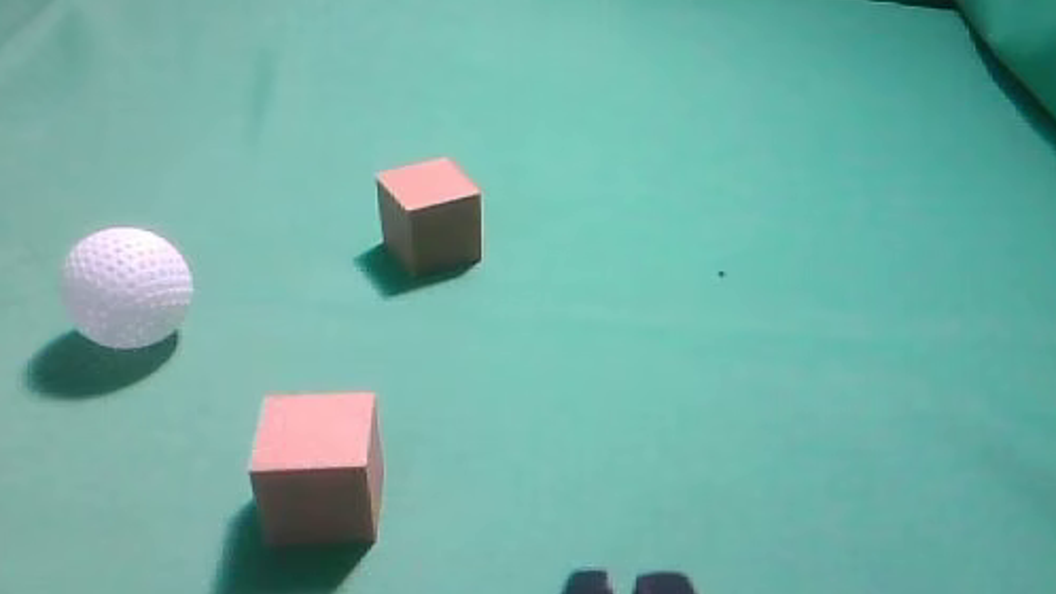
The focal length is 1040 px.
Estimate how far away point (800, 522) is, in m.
0.290
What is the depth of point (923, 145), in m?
0.467
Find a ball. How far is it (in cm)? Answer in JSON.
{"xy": [126, 287], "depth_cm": 32.3}
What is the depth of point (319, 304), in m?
0.364
